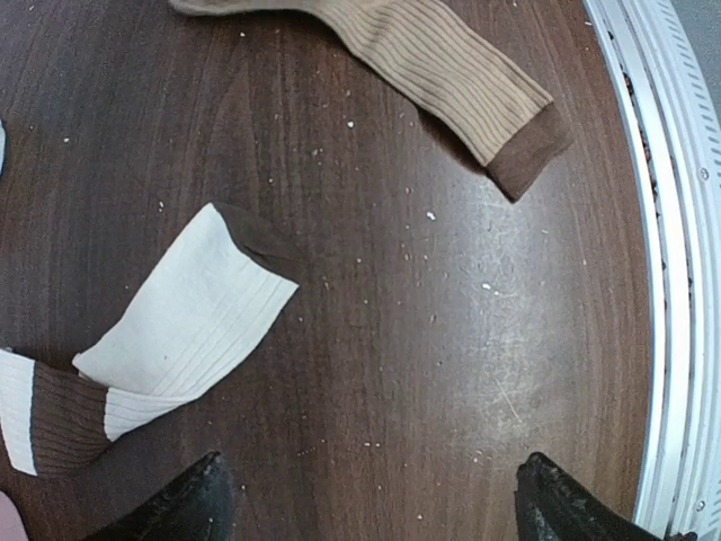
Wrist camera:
Depth reading at the cream sock at pixel (186, 327), in cm? 19
How far from the camera would you say the spot at pixel (533, 113) is, in cm? 22
For this image, determine the depth of the tan sock at pixel (439, 58). Report lengths in cm. 22
How far is it from the cream sock at pixel (186, 327) over to the tan sock at pixel (439, 58), in cm? 23
What is the depth value of the spot at pixel (374, 468), in cm? 20
How far is the spot at pixel (498, 424) from where the picture was taken, in cm? 20
